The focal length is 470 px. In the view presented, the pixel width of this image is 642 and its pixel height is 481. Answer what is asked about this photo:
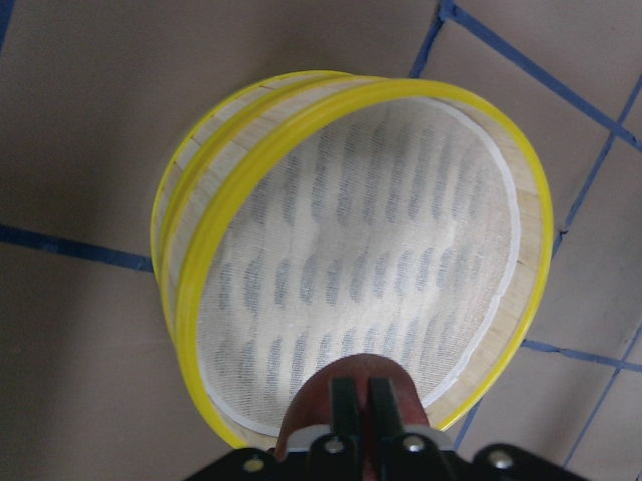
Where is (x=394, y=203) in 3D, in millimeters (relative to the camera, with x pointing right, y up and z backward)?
(41, 22, -267)

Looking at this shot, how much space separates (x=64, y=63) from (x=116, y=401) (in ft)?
0.736

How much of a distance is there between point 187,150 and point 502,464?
0.227m

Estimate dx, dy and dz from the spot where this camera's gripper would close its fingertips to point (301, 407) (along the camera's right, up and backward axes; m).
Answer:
(-0.020, 0.000, -0.001)

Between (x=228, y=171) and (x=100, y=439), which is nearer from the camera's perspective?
(x=228, y=171)

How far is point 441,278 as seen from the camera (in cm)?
29.9

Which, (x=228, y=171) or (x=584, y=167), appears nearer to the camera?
(x=228, y=171)

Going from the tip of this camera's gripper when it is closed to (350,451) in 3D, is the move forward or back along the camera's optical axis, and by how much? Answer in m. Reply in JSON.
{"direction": "back", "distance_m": 0.048}

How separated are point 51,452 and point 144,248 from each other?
16.2 centimetres

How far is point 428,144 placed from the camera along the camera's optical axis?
0.844 feet

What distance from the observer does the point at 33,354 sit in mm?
295

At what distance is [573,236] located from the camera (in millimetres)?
482

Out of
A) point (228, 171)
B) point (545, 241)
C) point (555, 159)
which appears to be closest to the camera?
point (228, 171)

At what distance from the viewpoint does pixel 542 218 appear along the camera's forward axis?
0.277 meters

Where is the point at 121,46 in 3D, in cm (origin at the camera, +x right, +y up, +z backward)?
(-11.3, 11.0, -26.0)

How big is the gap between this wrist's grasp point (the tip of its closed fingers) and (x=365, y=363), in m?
0.016

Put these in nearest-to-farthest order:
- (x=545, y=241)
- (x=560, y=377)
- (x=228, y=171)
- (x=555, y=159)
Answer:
1. (x=228, y=171)
2. (x=545, y=241)
3. (x=555, y=159)
4. (x=560, y=377)

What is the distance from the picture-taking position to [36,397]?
30.5cm

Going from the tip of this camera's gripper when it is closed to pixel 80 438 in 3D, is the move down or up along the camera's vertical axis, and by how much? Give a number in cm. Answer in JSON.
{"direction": "down", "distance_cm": 8.1}

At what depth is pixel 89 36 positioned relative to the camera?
0.826 ft

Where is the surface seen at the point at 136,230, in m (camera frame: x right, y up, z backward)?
(-0.119, 0.007, -0.296)

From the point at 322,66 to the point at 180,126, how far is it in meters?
0.102

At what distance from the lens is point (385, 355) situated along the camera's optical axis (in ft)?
0.992

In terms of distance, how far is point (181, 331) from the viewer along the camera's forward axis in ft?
0.679

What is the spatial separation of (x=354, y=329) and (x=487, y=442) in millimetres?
356

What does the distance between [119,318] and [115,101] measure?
140 mm

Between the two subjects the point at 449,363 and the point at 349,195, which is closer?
the point at 349,195
